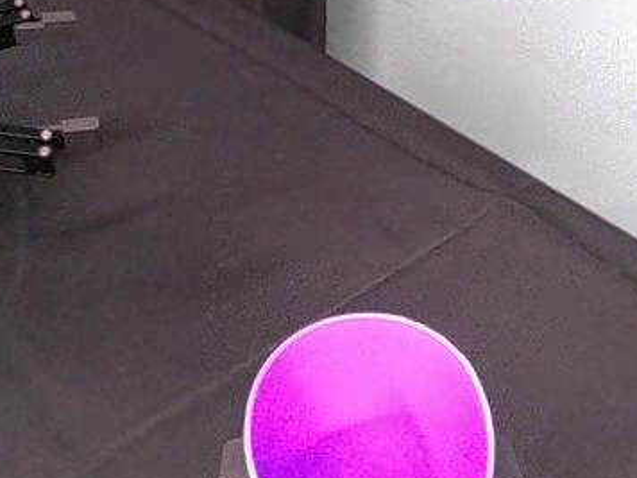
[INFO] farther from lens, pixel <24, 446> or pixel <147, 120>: Pixel <147, 120>
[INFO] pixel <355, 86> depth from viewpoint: 585 mm
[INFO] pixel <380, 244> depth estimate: 443 mm
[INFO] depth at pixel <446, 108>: 919 mm
